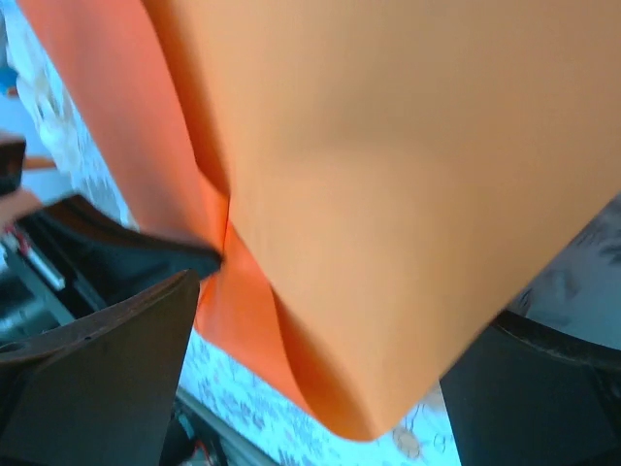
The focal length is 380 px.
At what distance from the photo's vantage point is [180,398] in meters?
0.559

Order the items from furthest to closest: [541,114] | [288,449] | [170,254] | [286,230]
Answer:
[288,449] → [170,254] → [286,230] → [541,114]

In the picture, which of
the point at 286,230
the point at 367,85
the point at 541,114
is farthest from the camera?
the point at 286,230

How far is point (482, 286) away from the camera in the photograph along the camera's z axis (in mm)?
133

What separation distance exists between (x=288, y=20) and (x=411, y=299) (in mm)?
127

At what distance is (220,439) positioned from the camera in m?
0.479

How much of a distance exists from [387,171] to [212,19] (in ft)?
0.428

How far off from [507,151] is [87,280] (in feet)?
0.833

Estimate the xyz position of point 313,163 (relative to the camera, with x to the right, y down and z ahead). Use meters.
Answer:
(0.001, -0.031, 0.175)

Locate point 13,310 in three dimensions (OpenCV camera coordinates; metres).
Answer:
(-0.201, 0.053, 0.254)

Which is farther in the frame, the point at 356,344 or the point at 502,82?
the point at 356,344

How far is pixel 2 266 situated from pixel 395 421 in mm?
265

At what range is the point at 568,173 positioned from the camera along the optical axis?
0.102 metres

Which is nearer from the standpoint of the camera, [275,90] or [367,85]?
[367,85]

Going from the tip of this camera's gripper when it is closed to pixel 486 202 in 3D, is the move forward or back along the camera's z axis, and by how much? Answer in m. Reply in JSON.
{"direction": "back", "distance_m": 0.028}

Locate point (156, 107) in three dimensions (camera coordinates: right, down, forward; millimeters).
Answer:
(-99, -79, 242)

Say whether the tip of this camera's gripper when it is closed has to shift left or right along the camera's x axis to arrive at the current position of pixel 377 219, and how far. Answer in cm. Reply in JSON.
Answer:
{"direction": "right", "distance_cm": 2.9}

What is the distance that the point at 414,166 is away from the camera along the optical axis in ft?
0.447

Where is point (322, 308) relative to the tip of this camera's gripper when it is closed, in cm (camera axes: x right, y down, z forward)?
(0.7, 2.3, 5.9)

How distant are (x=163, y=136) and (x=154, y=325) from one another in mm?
177

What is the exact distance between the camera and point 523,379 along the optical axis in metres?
0.077

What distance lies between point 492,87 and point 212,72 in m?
0.155

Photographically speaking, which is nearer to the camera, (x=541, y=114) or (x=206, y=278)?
(x=541, y=114)

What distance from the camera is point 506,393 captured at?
84 mm

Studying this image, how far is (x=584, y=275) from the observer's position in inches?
4.24

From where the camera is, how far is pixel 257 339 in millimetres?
262

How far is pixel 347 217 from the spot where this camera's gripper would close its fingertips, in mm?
37
